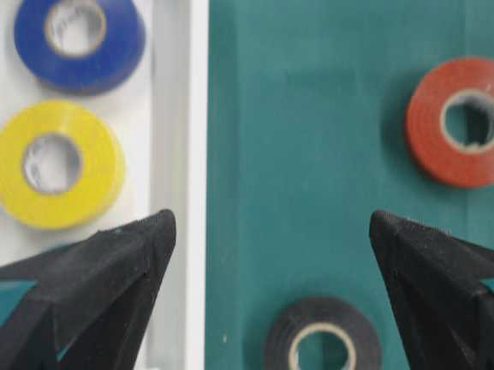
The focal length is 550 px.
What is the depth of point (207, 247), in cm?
33.2
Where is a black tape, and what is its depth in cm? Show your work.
Pixel: (306, 313)
Endpoints: (267, 341), (377, 341)
Apparent size = 377 - 267 = 110 px
Physical size ≈ 6.2 cm
Distance = focal length × physical size / apparent size = 550 × 6.2 / 110 = 31.0 cm
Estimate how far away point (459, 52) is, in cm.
33.6
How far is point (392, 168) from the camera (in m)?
0.332
